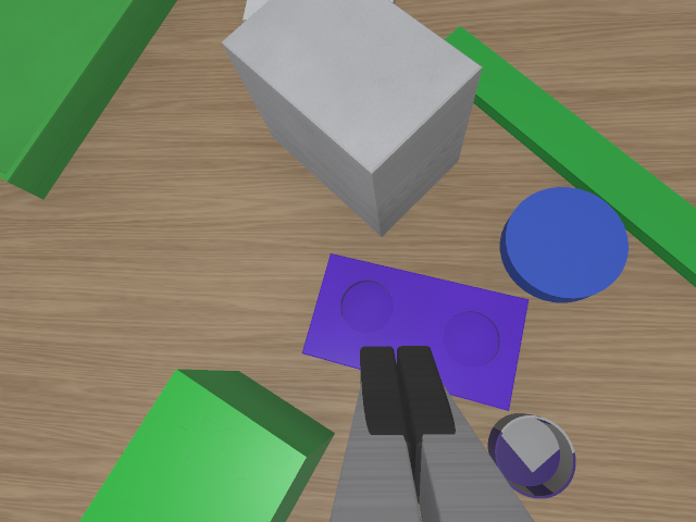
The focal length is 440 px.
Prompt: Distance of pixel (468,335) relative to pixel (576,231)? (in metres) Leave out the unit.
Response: 0.078

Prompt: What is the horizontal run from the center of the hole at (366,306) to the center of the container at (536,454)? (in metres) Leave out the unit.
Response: 0.098

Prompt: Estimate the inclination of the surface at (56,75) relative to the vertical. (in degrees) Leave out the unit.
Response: 90

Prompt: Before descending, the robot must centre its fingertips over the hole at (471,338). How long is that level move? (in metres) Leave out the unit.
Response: 0.037

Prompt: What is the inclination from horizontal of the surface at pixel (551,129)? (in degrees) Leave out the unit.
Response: 0

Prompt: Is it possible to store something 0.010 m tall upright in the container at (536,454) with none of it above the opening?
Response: yes

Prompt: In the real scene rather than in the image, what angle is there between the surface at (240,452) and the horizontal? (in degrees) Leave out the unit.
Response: 0

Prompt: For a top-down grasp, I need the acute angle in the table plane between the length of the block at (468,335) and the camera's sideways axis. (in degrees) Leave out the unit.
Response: 15

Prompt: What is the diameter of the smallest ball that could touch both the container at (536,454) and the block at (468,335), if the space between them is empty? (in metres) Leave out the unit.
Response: 0.005

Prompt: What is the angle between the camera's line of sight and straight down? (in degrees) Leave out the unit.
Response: 16

